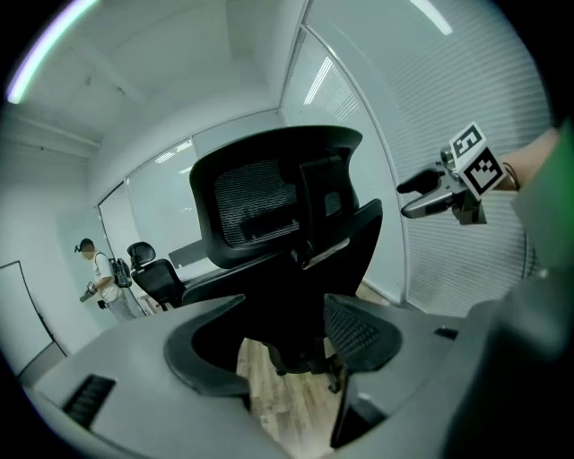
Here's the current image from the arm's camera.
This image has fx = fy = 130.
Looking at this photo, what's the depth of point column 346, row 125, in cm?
It's 76.9 centimeters away.

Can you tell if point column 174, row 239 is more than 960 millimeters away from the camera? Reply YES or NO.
YES

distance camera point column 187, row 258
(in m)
About 1.583 meters.

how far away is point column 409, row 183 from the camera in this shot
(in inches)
It's 8.5 inches away.

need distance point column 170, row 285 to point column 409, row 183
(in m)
roughly 1.536 meters

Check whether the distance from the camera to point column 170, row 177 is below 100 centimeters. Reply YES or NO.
NO

